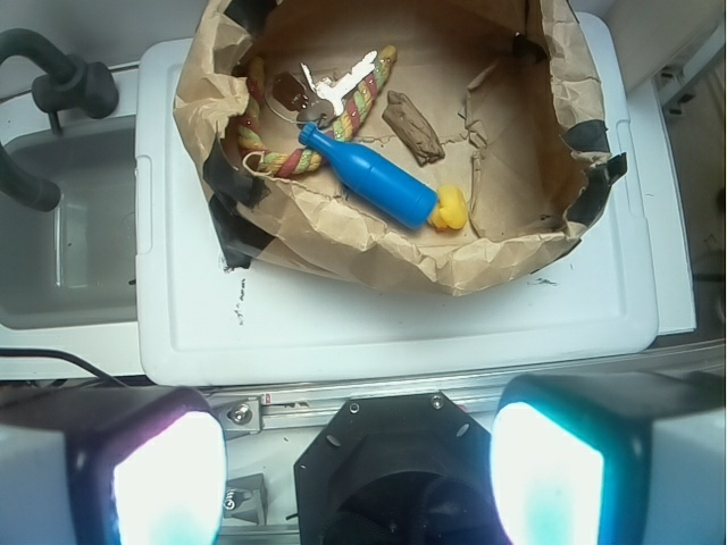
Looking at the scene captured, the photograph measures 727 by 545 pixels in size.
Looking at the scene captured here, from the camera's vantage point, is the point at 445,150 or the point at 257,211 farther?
the point at 445,150

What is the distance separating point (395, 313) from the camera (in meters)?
0.285

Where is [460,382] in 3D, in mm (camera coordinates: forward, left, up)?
(280, -87, -78)

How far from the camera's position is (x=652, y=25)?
248mm

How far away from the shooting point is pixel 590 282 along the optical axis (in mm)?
281

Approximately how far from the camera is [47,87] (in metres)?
0.295

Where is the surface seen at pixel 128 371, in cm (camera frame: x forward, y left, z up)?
(32.0, 19.0, -8.2)

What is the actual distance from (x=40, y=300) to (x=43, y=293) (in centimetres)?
1.3

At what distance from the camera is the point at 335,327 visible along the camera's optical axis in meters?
0.287

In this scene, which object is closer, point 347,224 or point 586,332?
point 347,224

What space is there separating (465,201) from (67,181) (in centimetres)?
41.8

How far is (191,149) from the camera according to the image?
0.657 ft

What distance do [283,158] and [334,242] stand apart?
0.132 meters

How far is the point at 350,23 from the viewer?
0.291 m

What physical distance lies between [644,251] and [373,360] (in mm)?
232

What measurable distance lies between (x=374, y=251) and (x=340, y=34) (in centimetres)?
21.9

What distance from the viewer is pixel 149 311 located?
0.296 m

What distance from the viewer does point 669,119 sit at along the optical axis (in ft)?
0.951

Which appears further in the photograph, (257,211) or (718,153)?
(718,153)

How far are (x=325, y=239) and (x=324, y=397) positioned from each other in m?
0.151

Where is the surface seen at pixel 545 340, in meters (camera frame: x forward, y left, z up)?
(0.278, -0.152, -0.047)
